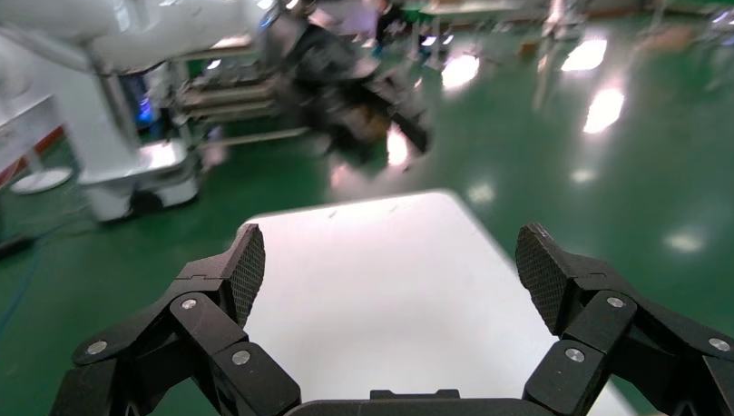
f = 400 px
1. the depth at the point at (606, 303) in mm?
96 millimeters
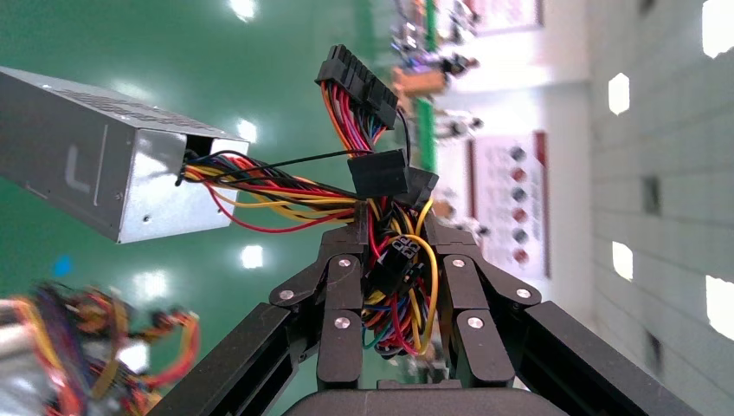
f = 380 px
2. the depth at the point at (518, 341) in mm?
102 millimeters
